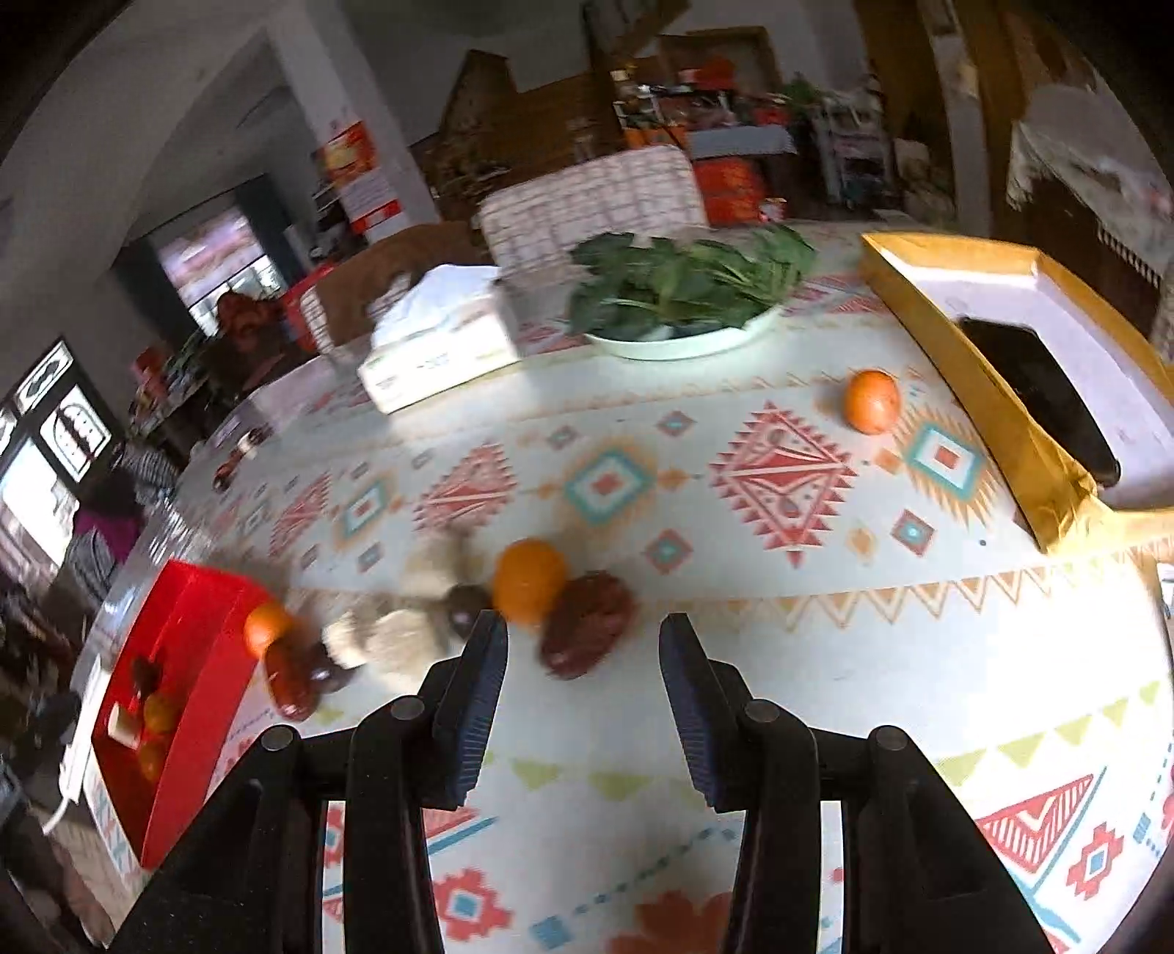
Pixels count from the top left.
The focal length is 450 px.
Q: 2 inches wide hole, the dark red date pass or not
A: yes
Q: Find the depth of the orange. Roughly is fine.
A: 7 inches
Q: Work out how far the dark red date is from the camera's viewpoint. Roughly is fine.
A: 6 inches
Q: The length of the dark red date is what? Roughly is fine.
A: 2 inches
